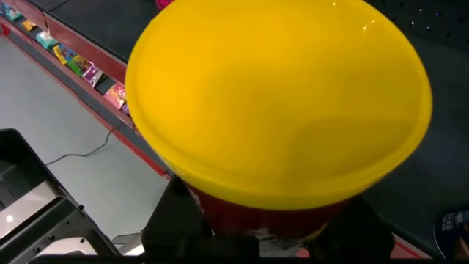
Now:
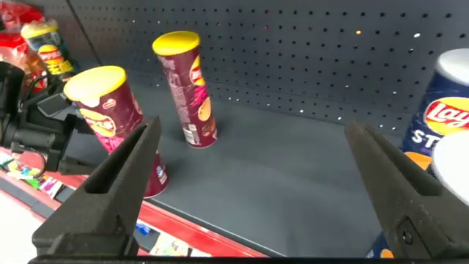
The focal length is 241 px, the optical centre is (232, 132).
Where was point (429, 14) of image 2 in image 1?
out of view
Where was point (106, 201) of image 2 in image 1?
on the gripper
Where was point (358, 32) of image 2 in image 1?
out of view
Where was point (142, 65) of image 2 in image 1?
out of view
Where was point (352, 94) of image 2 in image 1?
out of view
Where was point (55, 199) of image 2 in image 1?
[96, 89]
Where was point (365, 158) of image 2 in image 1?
on the gripper
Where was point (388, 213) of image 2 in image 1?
on the gripper
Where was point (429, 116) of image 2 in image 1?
out of view
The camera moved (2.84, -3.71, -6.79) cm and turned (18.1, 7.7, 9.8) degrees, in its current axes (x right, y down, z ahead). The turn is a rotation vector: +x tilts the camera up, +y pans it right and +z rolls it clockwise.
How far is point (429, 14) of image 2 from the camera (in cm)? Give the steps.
In image 1: out of view, so can't triangulate
Depth by eye ≈ 31.9 cm
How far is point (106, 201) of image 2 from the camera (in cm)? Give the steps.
In image 1: it moves with the camera, so can't triangulate
Depth by eye ≈ 7.1 cm
